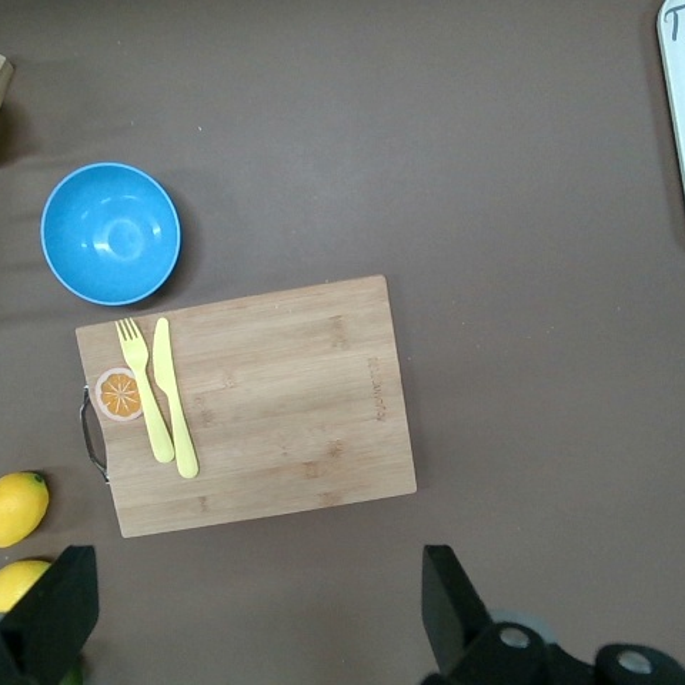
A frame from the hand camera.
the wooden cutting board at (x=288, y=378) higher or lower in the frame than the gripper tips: Higher.
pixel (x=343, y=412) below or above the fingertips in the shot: Above.
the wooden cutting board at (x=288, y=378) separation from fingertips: 420 millimetres.
